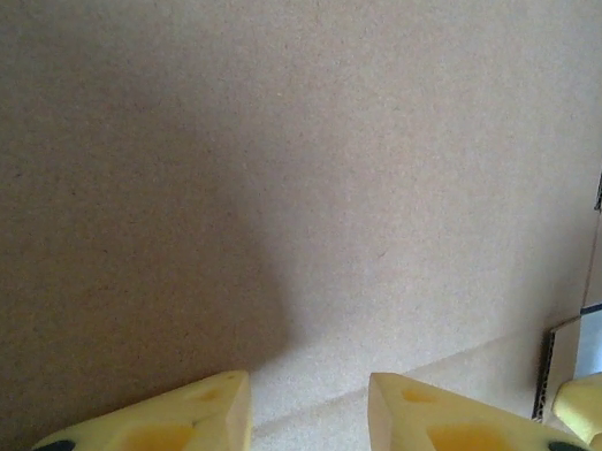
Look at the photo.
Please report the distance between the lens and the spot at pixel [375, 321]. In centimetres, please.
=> Estimated at 12.4 cm.
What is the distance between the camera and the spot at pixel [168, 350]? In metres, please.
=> The spot at pixel [168, 350] sits about 0.085 m away.
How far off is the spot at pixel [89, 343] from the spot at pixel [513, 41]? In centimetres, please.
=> About 15.7 cm.
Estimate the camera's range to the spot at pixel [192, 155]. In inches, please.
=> Its depth is about 3.3 in.
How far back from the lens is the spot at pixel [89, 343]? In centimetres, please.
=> Estimated at 7.5 cm.
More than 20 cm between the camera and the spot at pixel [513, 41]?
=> Nope.
